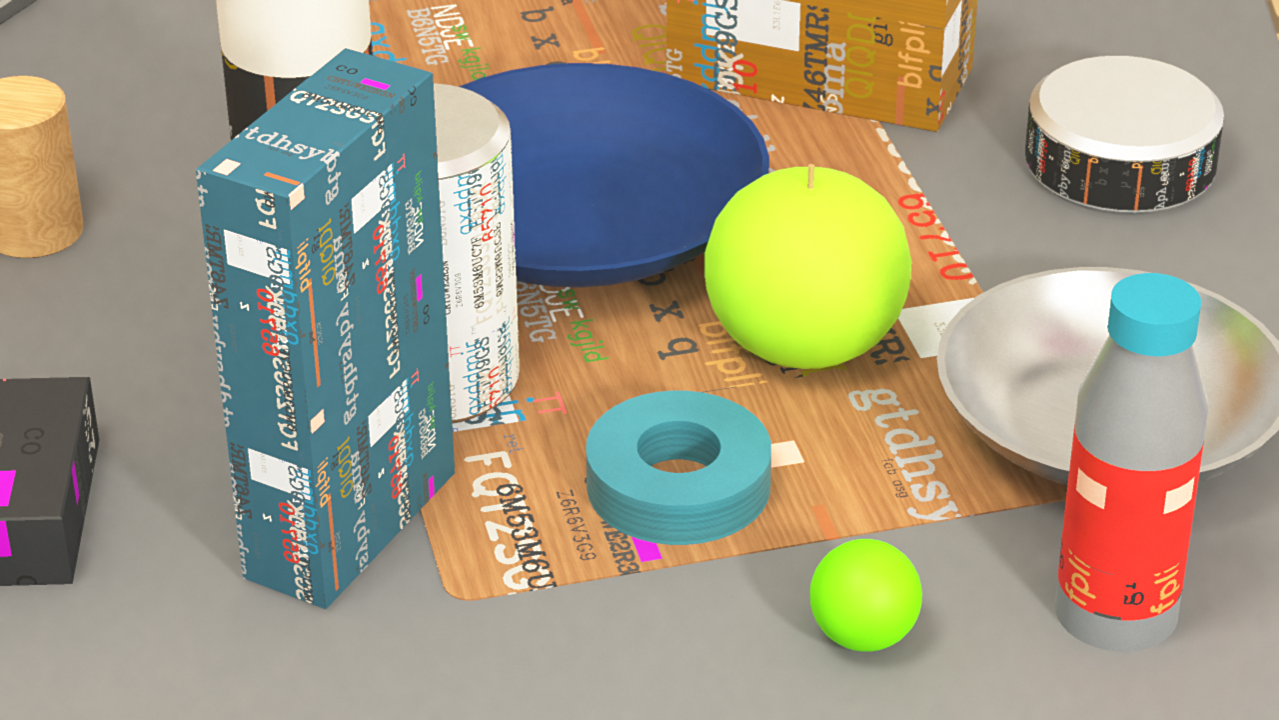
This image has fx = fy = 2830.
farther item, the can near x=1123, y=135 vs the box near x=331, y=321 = can
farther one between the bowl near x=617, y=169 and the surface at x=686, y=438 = bowl near x=617, y=169
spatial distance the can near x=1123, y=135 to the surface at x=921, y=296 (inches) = 4.8
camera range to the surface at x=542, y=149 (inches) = 49.9
